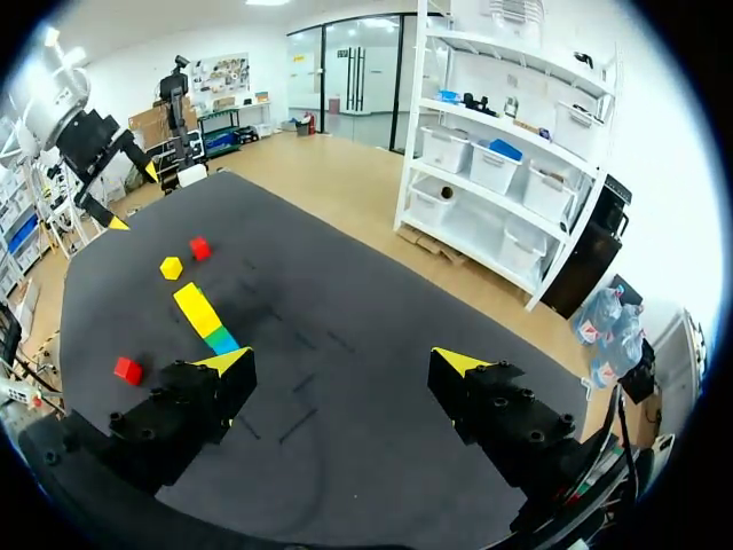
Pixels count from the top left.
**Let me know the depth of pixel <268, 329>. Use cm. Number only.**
31.2

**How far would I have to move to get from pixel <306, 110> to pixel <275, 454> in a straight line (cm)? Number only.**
421.0

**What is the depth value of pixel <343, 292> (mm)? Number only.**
368

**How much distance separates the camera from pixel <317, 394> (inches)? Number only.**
9.9

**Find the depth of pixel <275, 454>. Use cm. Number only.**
19.2

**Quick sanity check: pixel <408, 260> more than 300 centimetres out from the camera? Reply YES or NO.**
NO.

